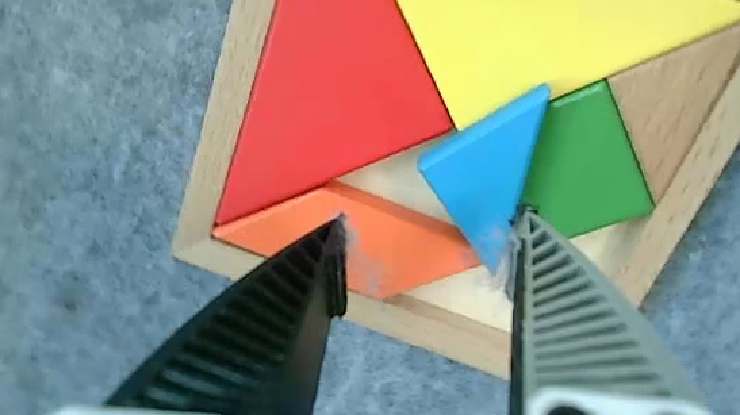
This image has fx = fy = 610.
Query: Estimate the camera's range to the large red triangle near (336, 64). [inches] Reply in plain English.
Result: The estimated depth of the large red triangle near (336, 64) from the camera is 5.6 in.
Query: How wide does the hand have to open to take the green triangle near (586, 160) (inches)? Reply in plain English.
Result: Edge to edge, the green triangle near (586, 160) spans 1.0 in.
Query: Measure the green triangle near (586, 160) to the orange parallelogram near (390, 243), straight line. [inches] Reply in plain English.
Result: Measured in 3D, the distance from the green triangle near (586, 160) to the orange parallelogram is 2.0 in.
